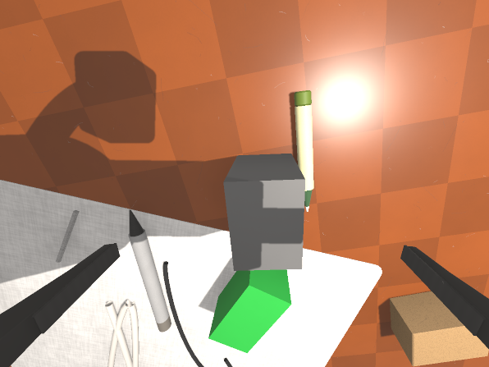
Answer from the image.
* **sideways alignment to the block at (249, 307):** 0.010m to the left
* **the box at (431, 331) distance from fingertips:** 0.214m
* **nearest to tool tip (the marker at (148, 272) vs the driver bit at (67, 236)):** the marker
